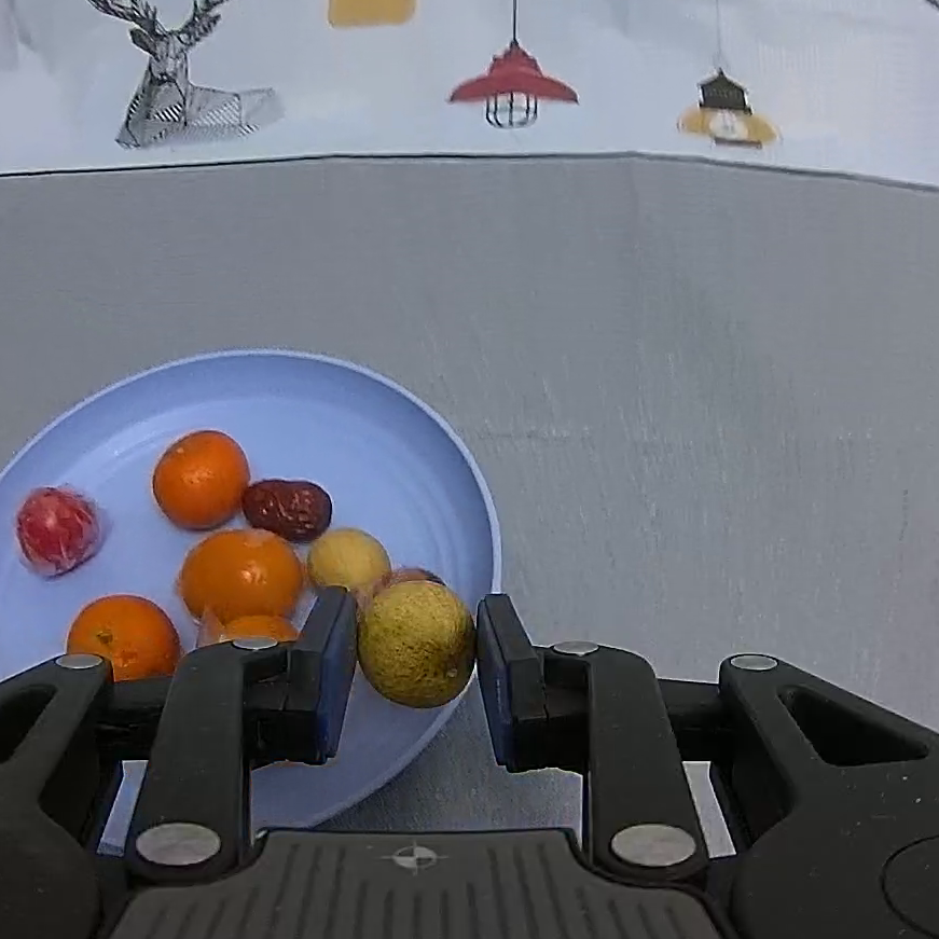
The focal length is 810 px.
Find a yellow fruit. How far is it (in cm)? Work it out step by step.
Position in the image: (415, 631)
Edges: (416, 581), (416, 707)
Span in pixels = 707 − 581 = 126 px
True span ≈ 2.3 cm
Depth = focal length × true span ÷ span in pixels = 810 × 2.3 ÷ 126 = 14.8 cm
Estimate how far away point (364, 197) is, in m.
0.435
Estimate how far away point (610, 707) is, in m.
0.085
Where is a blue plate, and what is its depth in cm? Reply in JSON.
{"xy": [326, 422], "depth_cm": 31.4}
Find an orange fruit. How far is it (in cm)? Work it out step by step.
Position in the image: (199, 480)
Edges: (163, 513), (240, 448)
Span in pixels = √((240 − 163)² + (513 − 448)²) = 101 px
True span ≈ 3.7 cm
Depth = focal length × true span ÷ span in pixels = 810 × 3.7 ÷ 101 = 29.7 cm
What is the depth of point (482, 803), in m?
0.218
